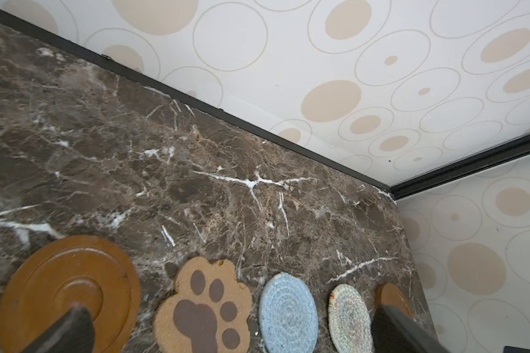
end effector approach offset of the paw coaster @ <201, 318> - 6 inches.
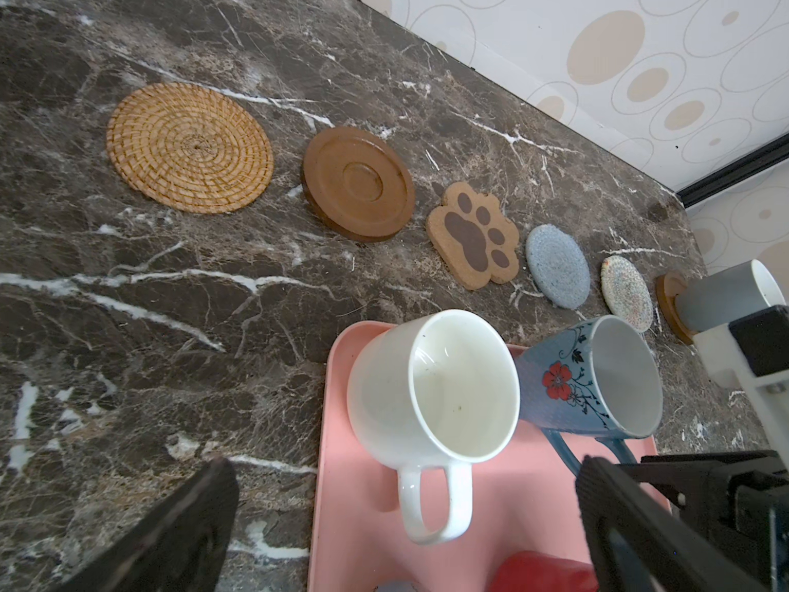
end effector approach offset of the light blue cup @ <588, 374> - 5 inches.
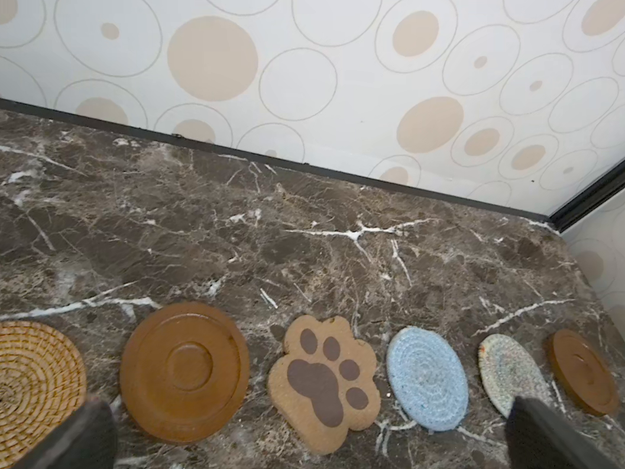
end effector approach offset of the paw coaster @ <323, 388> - 8 inches.
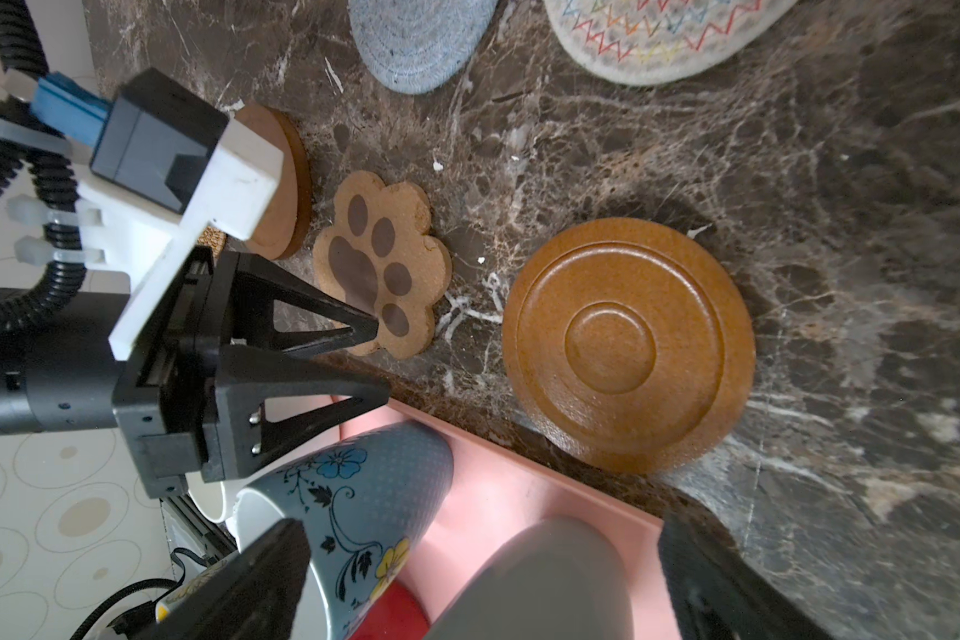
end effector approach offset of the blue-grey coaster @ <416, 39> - 7 inches.
